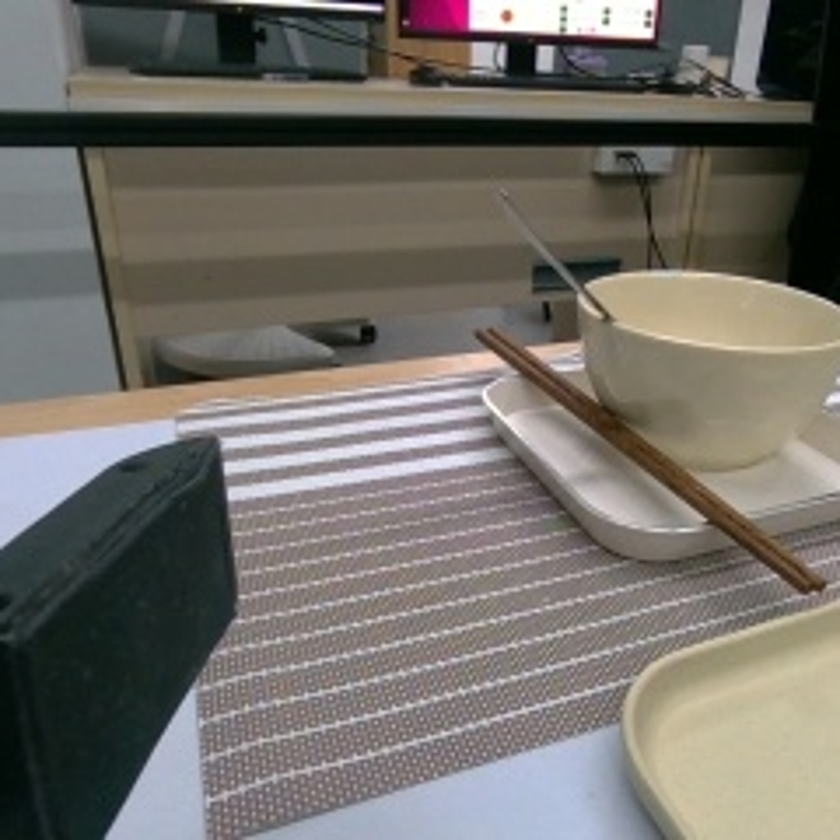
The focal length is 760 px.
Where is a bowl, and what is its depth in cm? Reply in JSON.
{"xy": [715, 358], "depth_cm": 28.5}
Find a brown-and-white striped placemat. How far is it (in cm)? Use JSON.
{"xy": [446, 635], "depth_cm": 23.6}
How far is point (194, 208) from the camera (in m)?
1.272
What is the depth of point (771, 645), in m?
0.223
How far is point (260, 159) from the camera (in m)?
1.275
